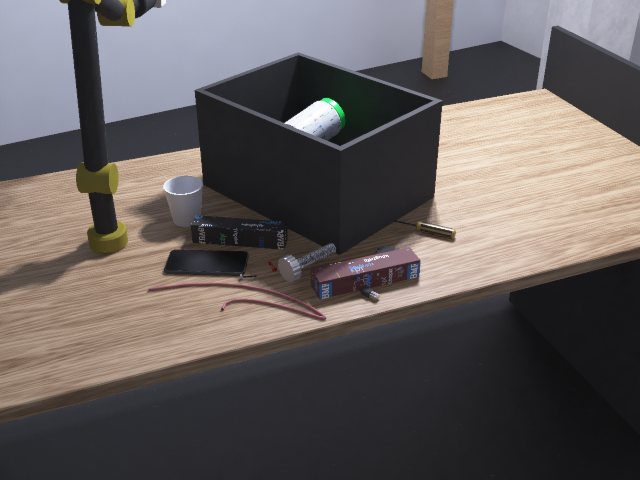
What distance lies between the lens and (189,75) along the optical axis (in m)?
3.85

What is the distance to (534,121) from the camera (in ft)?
6.64

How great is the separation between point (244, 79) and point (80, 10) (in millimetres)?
436

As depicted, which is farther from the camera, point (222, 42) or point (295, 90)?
point (222, 42)

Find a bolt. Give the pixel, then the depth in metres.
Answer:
[295,266], 1.424 metres

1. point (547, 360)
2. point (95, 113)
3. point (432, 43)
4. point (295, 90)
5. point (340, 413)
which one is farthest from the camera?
point (432, 43)

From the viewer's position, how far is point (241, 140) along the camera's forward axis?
159.1cm

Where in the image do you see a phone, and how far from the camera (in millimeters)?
(207, 262), 1488 millimeters

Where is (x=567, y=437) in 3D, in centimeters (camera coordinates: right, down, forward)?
(65.2, 52.0, 211.6)

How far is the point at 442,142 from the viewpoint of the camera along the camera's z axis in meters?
1.92

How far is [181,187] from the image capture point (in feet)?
5.33

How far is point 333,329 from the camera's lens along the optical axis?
1352mm

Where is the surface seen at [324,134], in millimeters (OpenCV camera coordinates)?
(9, -215, 1636)

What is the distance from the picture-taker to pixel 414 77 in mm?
4233

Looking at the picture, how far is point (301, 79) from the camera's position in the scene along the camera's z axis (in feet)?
5.99

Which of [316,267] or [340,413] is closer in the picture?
[316,267]

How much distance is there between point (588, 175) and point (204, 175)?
847 millimetres

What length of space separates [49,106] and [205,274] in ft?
8.01

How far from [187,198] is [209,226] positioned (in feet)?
0.26
